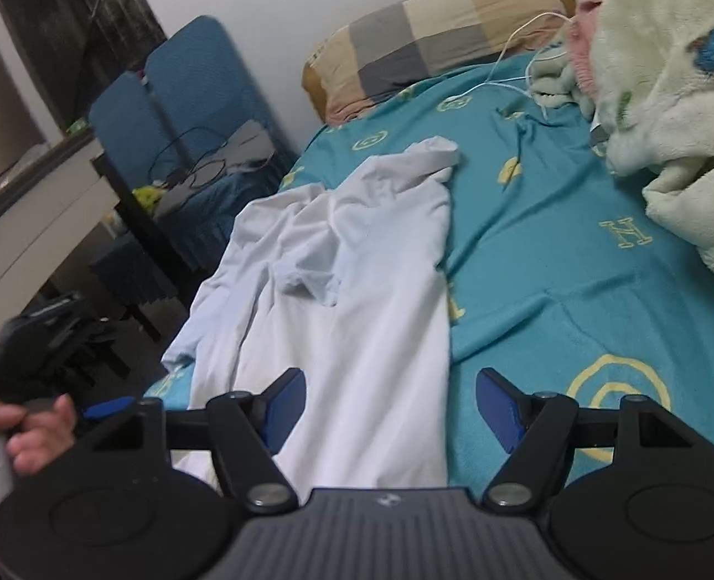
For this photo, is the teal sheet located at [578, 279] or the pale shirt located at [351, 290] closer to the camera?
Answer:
the teal sheet
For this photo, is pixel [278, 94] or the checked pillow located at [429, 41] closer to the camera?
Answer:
the checked pillow located at [429, 41]
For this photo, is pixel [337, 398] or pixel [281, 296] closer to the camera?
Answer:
pixel [337, 398]
